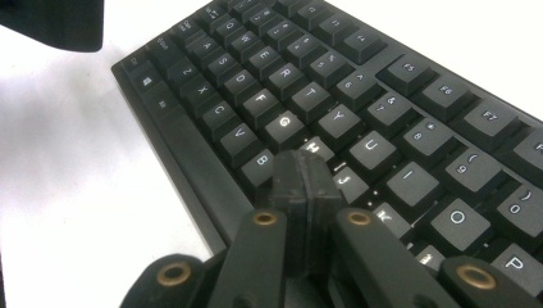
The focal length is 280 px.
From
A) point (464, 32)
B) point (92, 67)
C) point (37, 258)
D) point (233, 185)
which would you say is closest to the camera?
point (233, 185)

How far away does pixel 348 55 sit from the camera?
139 millimetres

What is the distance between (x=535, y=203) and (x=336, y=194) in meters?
0.069

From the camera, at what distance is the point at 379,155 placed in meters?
0.107

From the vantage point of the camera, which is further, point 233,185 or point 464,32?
point 464,32

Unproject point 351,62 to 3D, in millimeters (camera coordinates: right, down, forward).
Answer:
(39, -45, 136)

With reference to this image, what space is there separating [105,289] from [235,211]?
71 millimetres

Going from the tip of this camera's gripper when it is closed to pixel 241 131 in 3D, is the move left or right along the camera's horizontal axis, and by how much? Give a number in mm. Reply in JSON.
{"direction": "left", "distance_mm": 22}

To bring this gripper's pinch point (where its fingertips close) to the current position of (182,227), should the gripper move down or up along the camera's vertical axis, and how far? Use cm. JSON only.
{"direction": "down", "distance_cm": 2.8}

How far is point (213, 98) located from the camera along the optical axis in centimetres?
14.2

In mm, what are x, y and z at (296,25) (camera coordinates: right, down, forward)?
(15, -74, 160)

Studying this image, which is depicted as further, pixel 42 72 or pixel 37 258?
pixel 42 72

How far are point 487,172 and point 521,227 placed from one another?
0.019m

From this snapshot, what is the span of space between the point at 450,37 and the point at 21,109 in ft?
0.936

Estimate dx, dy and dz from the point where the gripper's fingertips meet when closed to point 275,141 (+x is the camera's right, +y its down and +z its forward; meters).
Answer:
(-0.007, -0.012, 0.008)

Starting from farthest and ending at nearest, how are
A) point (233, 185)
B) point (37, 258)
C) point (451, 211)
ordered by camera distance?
point (37, 258)
point (233, 185)
point (451, 211)

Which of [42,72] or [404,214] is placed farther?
[42,72]

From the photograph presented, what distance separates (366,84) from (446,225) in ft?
0.216

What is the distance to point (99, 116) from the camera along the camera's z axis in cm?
17.9

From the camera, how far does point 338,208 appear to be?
0.241ft

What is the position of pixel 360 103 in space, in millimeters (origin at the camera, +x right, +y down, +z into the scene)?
(39, -22, 122)

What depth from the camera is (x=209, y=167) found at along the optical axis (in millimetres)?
123

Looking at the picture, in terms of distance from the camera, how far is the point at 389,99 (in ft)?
0.386

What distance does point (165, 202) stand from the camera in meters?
0.139

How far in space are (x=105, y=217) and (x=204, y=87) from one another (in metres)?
0.083

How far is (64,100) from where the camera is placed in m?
0.193

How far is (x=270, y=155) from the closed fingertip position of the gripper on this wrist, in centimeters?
1.2
